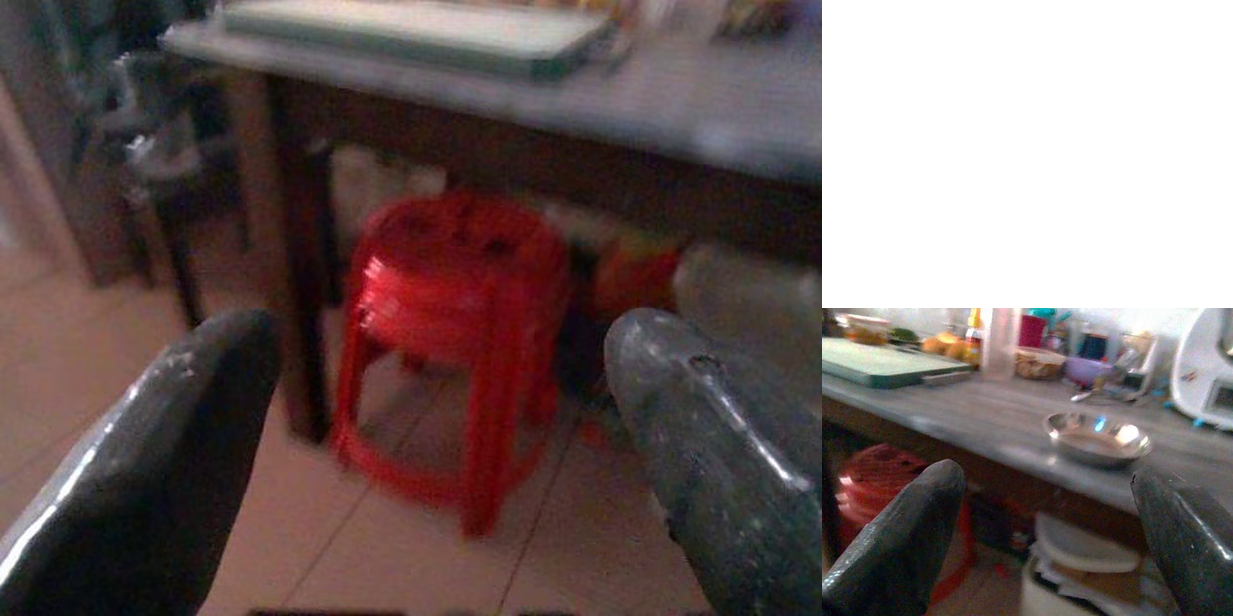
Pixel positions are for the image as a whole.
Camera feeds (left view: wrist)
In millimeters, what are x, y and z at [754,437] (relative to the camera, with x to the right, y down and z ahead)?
(40, 15, 62)

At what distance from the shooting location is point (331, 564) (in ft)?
2.607

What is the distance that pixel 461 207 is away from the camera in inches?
31.52

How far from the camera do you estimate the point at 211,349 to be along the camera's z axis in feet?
0.245

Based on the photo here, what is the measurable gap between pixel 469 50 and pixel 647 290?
65.1cm

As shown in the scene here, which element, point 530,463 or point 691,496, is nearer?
point 691,496

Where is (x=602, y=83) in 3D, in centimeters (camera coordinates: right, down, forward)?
(16.0, -19.7, 45.2)

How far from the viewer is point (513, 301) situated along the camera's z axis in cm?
65.1

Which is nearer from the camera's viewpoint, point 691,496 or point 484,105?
point 691,496

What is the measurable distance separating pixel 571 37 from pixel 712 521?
51.0cm

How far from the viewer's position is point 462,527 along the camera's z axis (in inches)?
33.04

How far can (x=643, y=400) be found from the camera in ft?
0.276

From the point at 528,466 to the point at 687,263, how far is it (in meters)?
0.466

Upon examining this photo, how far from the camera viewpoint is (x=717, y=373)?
0.236ft

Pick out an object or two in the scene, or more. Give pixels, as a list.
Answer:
- dark leg (297, 256)

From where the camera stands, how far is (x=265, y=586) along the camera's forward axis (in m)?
0.765

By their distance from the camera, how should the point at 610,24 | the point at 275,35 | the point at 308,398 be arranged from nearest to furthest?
the point at 275,35 → the point at 610,24 → the point at 308,398

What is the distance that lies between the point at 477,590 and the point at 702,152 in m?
0.691
